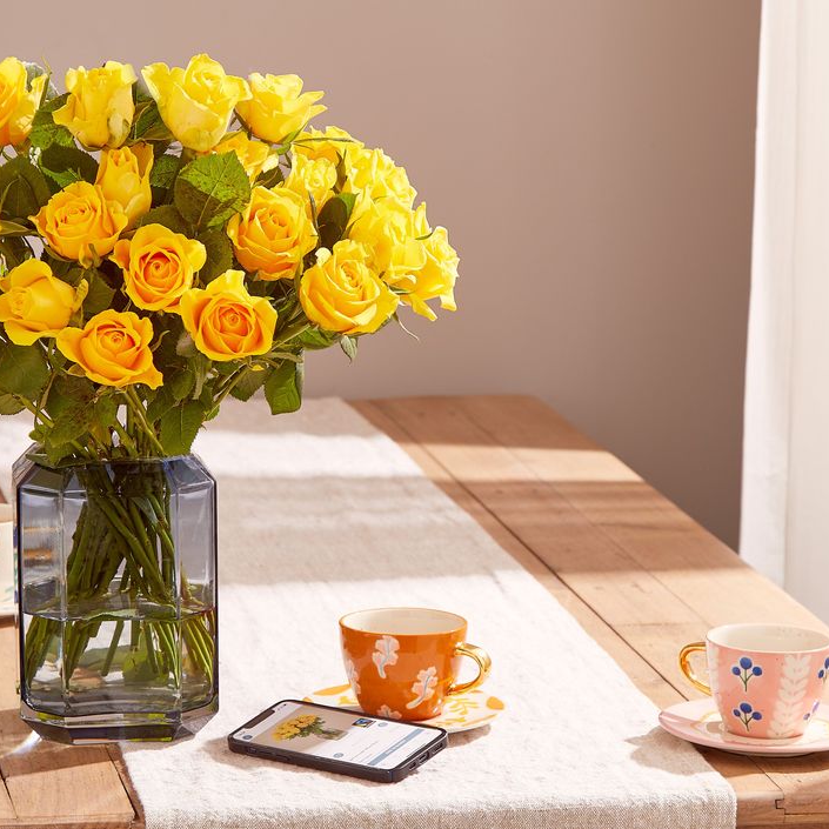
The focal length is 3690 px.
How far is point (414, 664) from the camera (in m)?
2.702
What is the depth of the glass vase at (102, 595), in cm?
267.2
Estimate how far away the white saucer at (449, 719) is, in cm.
275.2
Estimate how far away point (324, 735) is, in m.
2.654
